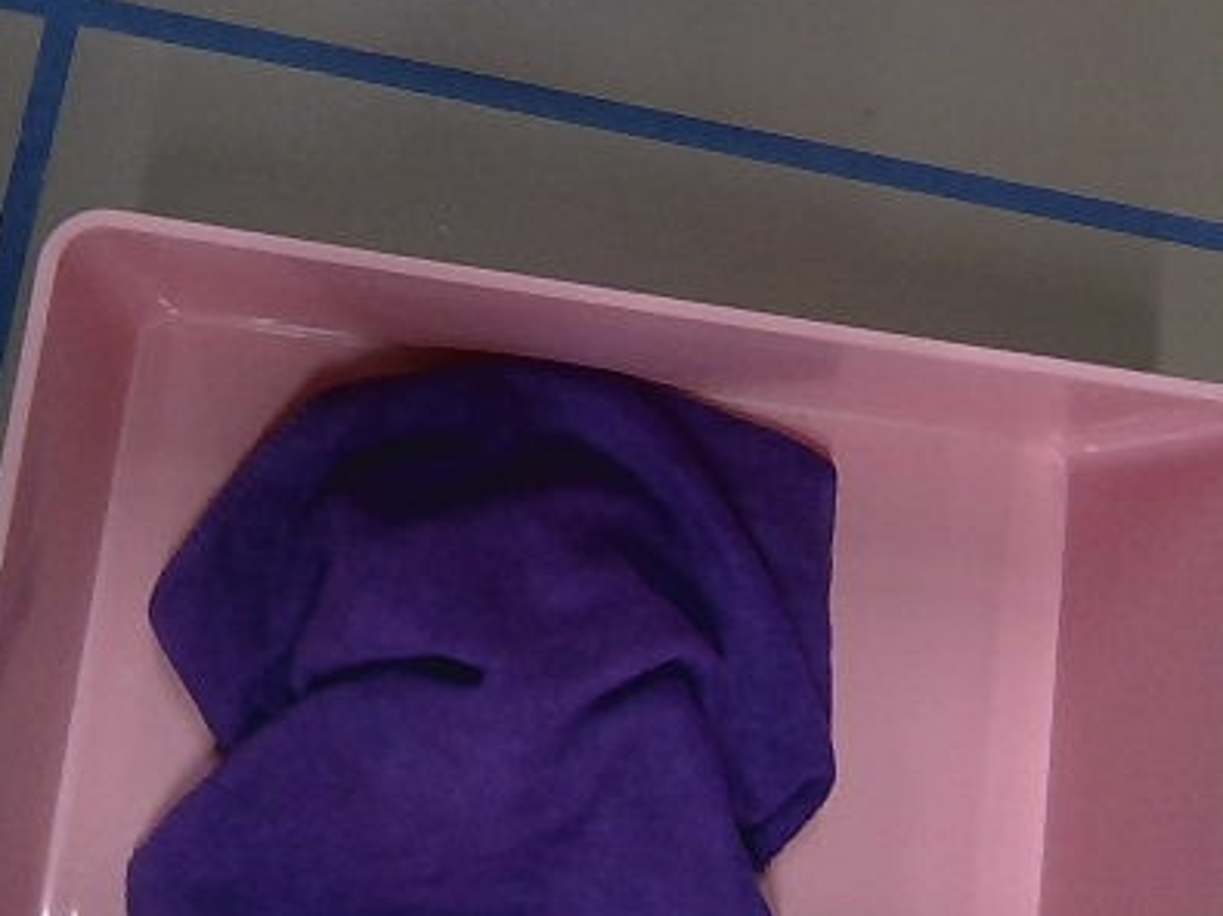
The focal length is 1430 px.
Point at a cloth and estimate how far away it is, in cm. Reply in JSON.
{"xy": [493, 626], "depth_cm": 37.7}
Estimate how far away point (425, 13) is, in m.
0.461
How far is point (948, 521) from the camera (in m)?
0.462
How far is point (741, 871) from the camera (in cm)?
40.2
